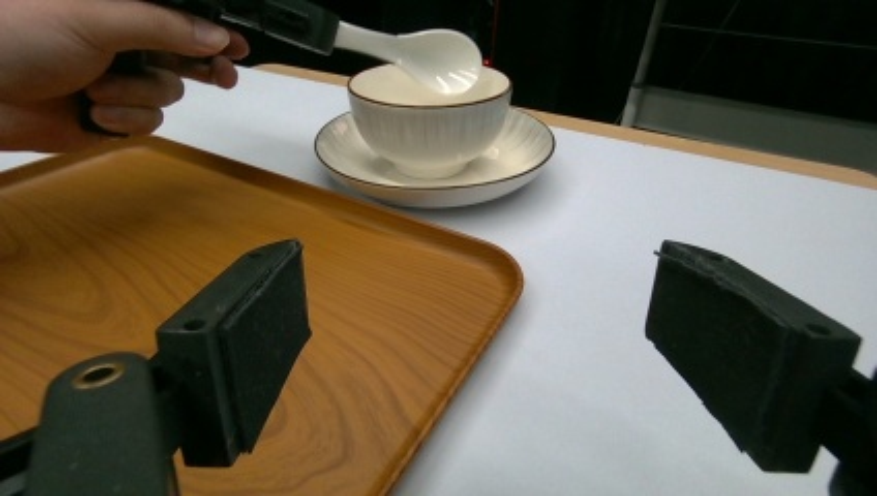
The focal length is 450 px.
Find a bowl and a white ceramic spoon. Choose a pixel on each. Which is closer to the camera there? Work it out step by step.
Bowl: at (427, 129), depth ≈ 28.4 cm
White ceramic spoon: at (437, 54), depth ≈ 33.0 cm
Comparison: 28.4 < 33.0
Closer: bowl
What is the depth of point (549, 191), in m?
0.333
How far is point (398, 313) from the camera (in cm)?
23.1
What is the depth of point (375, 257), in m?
0.265
